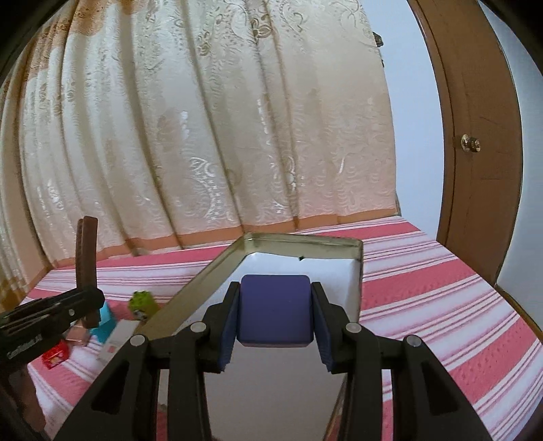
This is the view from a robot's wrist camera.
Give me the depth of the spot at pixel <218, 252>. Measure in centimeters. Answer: The camera is 41.3 cm from the spot at pixel <218, 252>.
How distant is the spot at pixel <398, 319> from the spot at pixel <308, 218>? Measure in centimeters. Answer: Looks like 28.5 cm.
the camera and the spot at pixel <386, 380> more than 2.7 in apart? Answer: Yep.
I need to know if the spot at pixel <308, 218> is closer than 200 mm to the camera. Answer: Nope.
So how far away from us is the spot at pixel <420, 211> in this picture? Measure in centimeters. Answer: Close to 52.3 cm.
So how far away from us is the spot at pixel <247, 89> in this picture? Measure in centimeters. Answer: 31.1 cm or so.
